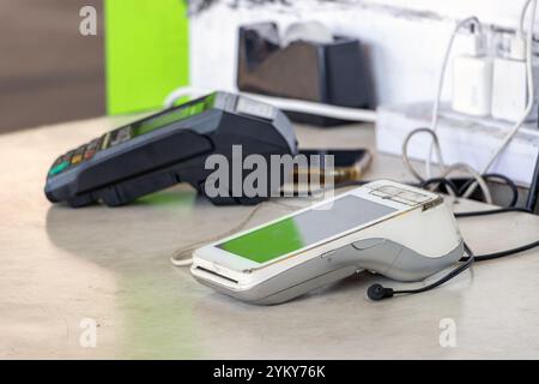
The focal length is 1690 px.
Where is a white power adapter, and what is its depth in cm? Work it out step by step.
Position in the image: (472, 77)
Endpoints: (472, 114), (473, 28)
Size in pixels = √((473 - 472)² + (114 - 28)²) = 86 px
Actual size ≈ 6.6 cm
Depth = focal length · actual size / size in pixels = 1690 · 6.6 / 86 = 129.7 cm
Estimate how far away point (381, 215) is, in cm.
102.4
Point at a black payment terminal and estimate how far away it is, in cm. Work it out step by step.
Position in the image: (169, 151)
Endpoints: (44, 187), (286, 118)
Size in pixels = √((286 - 44)² + (187 - 118)²) = 252 px
Actual size ≈ 17.7 cm
Depth = focal length · actual size / size in pixels = 1690 · 17.7 / 252 = 118.7 cm
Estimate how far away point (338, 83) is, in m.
1.427
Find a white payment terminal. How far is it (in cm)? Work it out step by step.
Position in the image: (334, 245)
Endpoints: (193, 274), (454, 219)
Size in pixels = √((454 - 193)² + (274 - 219)²) = 267 px
Actual size ≈ 16.1 cm
Depth = focal length · actual size / size in pixels = 1690 · 16.1 / 267 = 101.9 cm
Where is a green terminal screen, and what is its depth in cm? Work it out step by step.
Position in the image: (306, 228)
Endpoints: (219, 247), (394, 209)
Size in pixels = √((394 - 219)² + (247 - 209)²) = 179 px
Actual size ≈ 10.9 cm
Depth = focal length · actual size / size in pixels = 1690 · 10.9 / 179 = 102.9 cm
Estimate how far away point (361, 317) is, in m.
0.993
